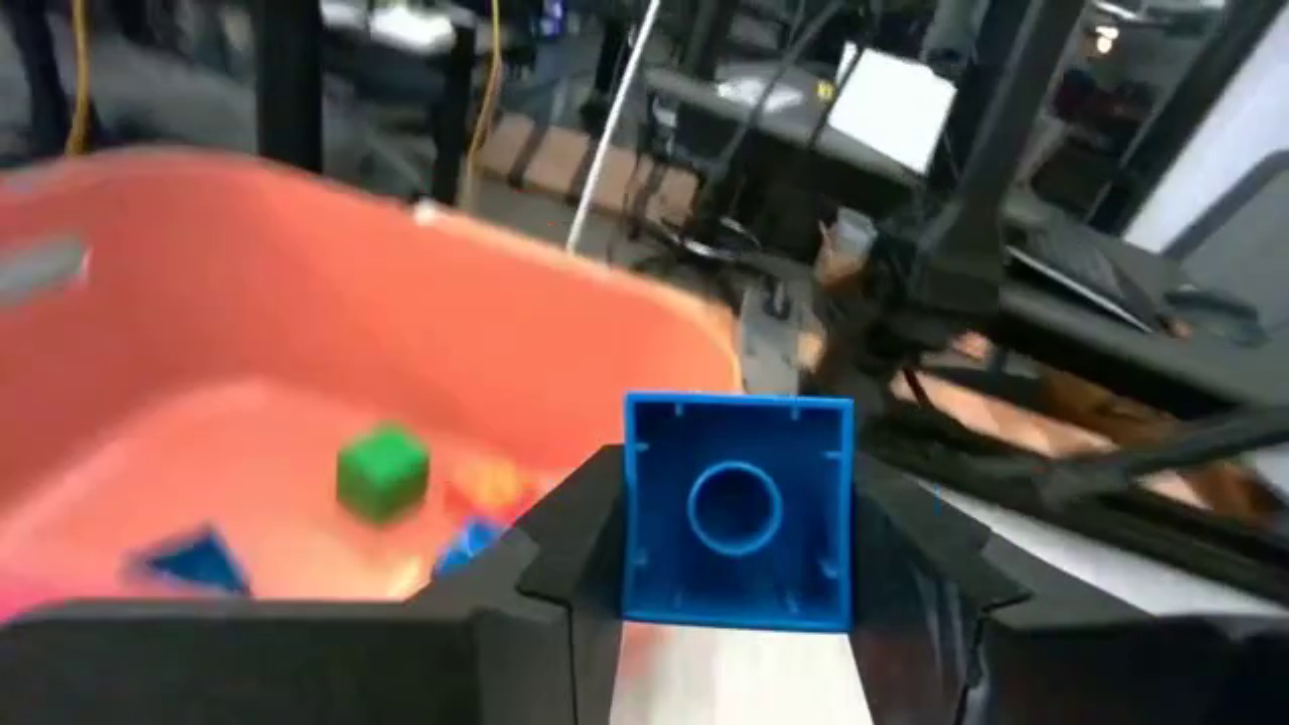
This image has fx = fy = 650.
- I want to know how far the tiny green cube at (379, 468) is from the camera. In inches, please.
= 11.1
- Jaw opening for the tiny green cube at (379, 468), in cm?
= 3.8
